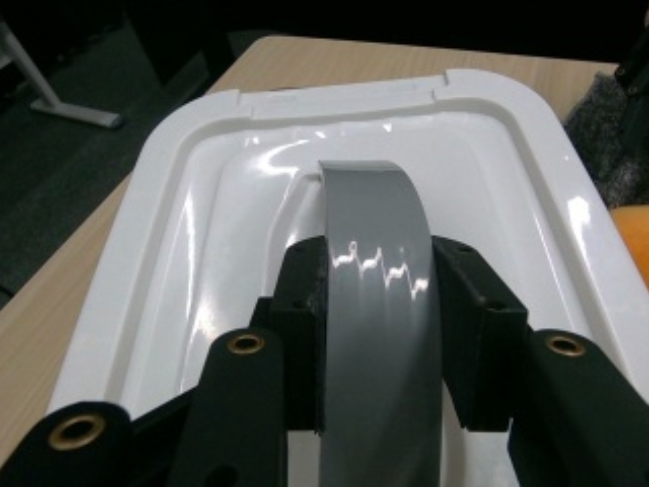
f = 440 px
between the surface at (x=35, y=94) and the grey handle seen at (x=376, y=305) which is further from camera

The surface at (x=35, y=94).

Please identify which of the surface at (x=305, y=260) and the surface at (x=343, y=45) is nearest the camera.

The surface at (x=305, y=260).

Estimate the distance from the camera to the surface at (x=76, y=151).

Approx. 174.6 cm.

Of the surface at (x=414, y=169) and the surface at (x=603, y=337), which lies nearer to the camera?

The surface at (x=603, y=337).

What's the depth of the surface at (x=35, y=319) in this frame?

Approx. 39.2 cm.

